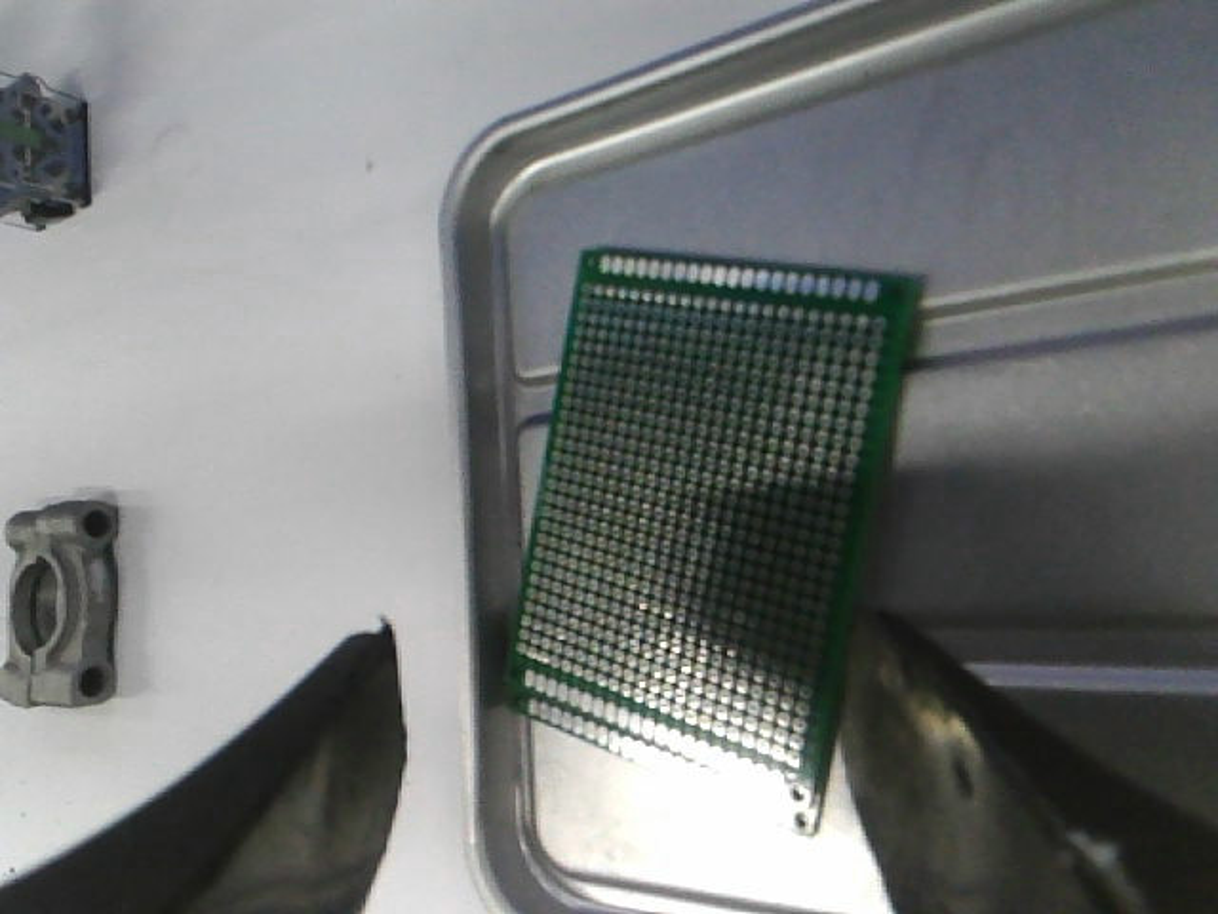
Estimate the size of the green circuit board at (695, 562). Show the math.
Real size: about 8.1 cm
Edge pixels: (661, 748), (752, 263)
Size in pixels = sqrt((752 - 661)^2 + (748 - 263)^2) = 493 px
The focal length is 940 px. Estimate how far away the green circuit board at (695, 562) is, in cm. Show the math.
Distance = focal length * real size / size in pixels = 940 * 8.1 / 493 = 15.4 cm
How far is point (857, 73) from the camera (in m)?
0.145
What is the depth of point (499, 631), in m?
0.174
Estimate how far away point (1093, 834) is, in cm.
6.8
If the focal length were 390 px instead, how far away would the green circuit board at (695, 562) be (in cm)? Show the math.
Distance = focal length * real size / size in pixels = 390 * 8.1 / 493 = 6.4 cm
